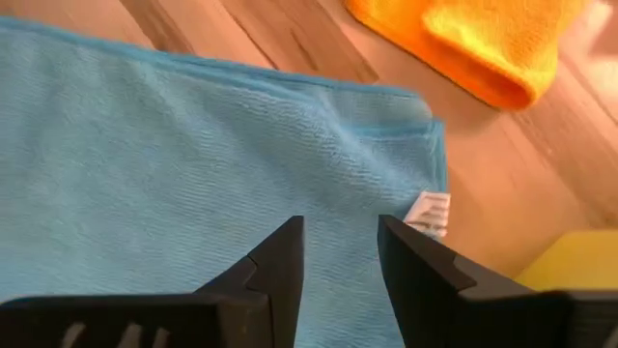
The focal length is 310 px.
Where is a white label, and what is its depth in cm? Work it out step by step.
Location: (429, 210)
Edges: (414, 202), (447, 219)
Size in pixels = √((447 - 414)² + (219 - 202)²) = 37 px
Actual size ≈ 1.9 cm
Depth = focal length · actual size / size in pixels = 310 · 1.9 / 37 = 15.9 cm
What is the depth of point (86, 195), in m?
0.162
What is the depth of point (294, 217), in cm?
10.3
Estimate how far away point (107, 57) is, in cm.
16.9
